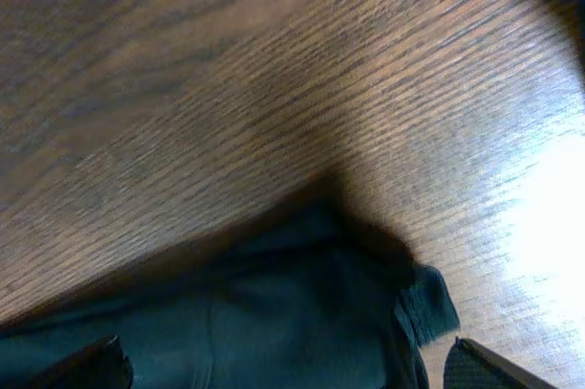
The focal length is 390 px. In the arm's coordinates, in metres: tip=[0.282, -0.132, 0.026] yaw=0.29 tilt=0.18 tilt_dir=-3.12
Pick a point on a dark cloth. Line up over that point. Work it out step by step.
Dark cloth: pixel (285, 331)
Where the gripper would land: (304, 286)
Error right in the image ≈ -0.006 m
Error up in the image ≈ -0.019 m
Image right, in the arm's axes = (cos(yaw), sin(yaw)) = (cos(0.29), sin(0.29)) = (0.958, 0.286)
Image up, in the arm's axes = (-sin(yaw), cos(yaw)) = (-0.286, 0.958)
Move = error right × image right + error up × image up = -0.006 × (0.958, 0.286) + (-0.019) × (-0.286, 0.958) = (0.000, -0.020) m
New position = tip + move = (0.282, -0.132) + (0.000, -0.020) = (0.282, -0.152) m
Length of the move = √(0.000² + (-0.020)²) = 0.02000 m
Lined up already (within 0.02 m)? 0.02000 ≥ 0.02, so no
